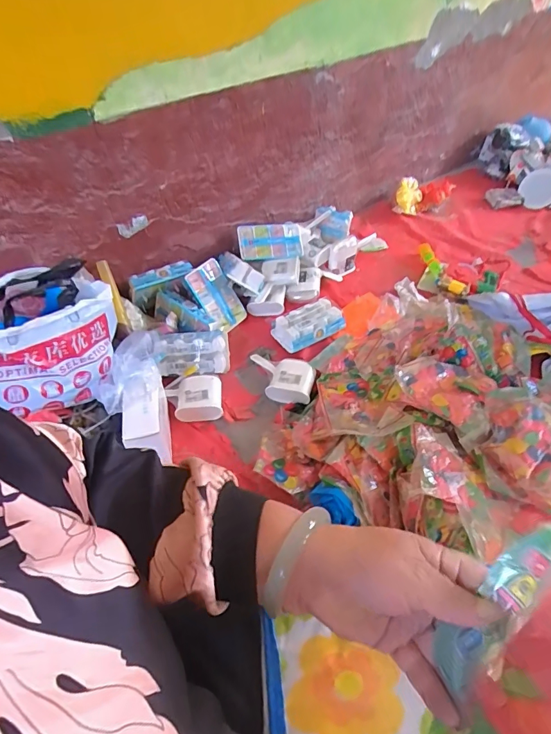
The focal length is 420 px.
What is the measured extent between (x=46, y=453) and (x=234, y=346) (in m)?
0.89

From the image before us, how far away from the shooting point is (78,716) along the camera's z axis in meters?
0.17

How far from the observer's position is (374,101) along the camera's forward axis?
127.1 cm

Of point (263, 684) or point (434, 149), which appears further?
point (434, 149)

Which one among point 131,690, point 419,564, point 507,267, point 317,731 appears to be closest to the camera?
point 131,690

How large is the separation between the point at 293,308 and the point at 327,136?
20.81 inches

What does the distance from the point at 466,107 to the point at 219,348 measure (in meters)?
1.34

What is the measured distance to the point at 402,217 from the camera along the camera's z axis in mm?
1542

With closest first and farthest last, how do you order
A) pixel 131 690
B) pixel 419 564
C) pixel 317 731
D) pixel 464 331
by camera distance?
pixel 131 690, pixel 419 564, pixel 317 731, pixel 464 331

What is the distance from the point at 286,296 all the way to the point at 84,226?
0.55 m

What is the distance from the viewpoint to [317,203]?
1380mm

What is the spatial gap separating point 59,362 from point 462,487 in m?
0.75

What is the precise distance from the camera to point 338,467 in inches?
31.92

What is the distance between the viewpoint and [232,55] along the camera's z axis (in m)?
0.89

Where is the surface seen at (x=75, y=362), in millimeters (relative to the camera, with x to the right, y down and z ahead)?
(-371, -8, 777)

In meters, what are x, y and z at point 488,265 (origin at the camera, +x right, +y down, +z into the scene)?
(0.683, -0.324, 1.345)

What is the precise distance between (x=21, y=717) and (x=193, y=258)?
3.913 feet

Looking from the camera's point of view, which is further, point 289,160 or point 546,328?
point 289,160

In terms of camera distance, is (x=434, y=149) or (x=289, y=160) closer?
(x=289, y=160)

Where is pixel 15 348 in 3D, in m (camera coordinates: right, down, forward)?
(-0.429, -0.031, 0.691)

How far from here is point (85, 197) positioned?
0.95m

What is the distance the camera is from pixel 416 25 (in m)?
1.18

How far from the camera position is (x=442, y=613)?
0.831 ft
